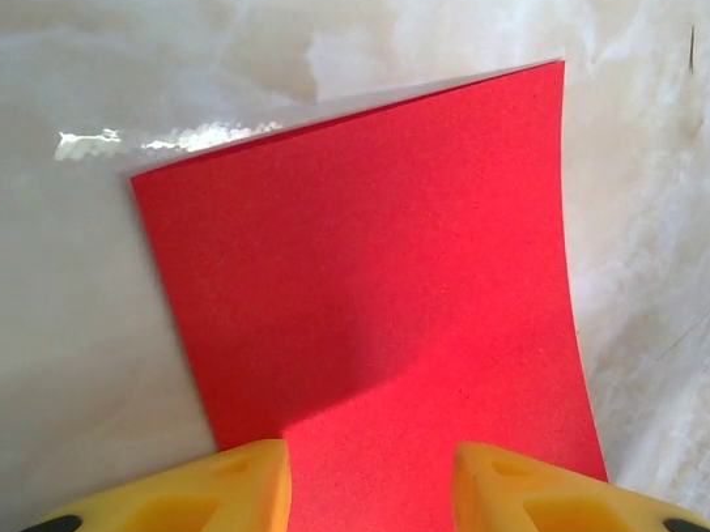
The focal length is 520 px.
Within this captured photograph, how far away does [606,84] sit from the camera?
0.13 meters

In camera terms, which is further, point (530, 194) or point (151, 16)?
point (530, 194)

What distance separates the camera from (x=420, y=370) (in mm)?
109

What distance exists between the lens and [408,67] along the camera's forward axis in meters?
0.09

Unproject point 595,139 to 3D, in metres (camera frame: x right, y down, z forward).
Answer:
(0.062, -0.032, 0.130)

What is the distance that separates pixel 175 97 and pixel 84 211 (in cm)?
1.8

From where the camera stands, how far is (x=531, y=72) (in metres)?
0.11

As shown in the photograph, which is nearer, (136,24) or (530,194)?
(136,24)

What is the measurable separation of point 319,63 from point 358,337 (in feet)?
0.16

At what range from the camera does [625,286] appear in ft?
0.54

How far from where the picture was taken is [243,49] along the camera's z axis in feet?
0.23

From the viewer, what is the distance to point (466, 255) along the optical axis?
0.357 feet

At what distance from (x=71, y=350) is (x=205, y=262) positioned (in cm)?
2.1

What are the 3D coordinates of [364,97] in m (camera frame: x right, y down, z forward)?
(0.002, -0.027, 0.084)

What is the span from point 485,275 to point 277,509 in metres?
0.07

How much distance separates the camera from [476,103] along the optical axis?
0.325ft

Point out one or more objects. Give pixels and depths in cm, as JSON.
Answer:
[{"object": "paper", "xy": [377, 339], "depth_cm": 9.9}]

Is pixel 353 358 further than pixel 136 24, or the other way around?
pixel 353 358
